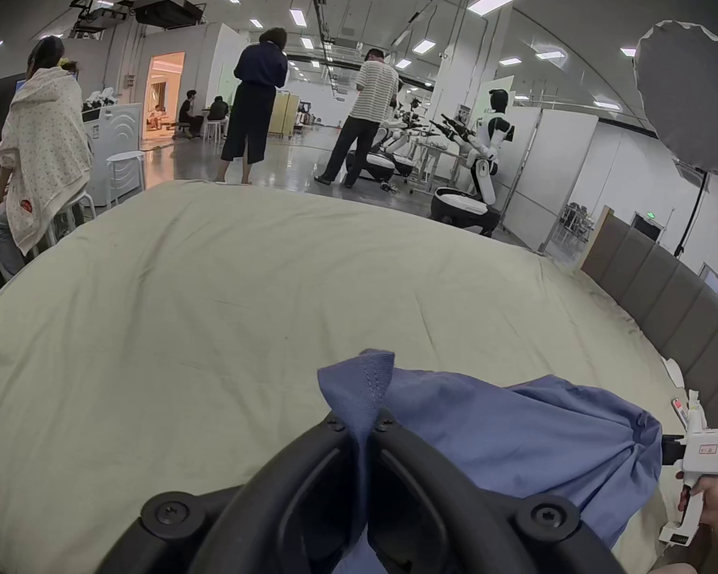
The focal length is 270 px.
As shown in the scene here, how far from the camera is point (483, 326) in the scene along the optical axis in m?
0.453

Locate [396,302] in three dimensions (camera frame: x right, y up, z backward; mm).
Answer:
(65, -27, -453)

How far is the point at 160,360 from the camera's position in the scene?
24.5 cm

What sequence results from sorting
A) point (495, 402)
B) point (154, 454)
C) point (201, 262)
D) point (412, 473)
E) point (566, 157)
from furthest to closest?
1. point (566, 157)
2. point (201, 262)
3. point (495, 402)
4. point (154, 454)
5. point (412, 473)

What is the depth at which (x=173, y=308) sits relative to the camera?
1.039 feet

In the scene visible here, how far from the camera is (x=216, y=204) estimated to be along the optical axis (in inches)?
25.89

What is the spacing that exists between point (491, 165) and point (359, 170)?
4.899ft

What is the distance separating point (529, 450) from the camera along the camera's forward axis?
0.676 ft

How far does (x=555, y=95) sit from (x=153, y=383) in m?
10.556

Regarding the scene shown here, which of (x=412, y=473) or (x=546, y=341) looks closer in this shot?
(x=412, y=473)

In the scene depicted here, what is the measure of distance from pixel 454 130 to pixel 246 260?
2.629m

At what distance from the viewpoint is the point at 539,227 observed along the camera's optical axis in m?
2.550

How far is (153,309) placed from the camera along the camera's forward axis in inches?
11.89

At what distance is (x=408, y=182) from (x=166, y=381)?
4.604m

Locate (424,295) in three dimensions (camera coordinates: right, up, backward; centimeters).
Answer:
(12.4, -1.6, -49.3)

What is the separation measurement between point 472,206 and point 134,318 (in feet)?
8.879

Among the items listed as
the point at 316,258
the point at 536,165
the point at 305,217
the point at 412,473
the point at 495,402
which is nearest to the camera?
the point at 412,473

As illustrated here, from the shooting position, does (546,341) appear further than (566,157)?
No

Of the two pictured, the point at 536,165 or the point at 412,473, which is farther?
the point at 536,165

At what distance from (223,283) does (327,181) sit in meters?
2.813

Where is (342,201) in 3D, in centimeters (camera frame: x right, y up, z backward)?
(-5.8, 30.2, -90.3)

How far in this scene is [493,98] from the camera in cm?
195.4

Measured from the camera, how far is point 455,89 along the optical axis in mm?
4576
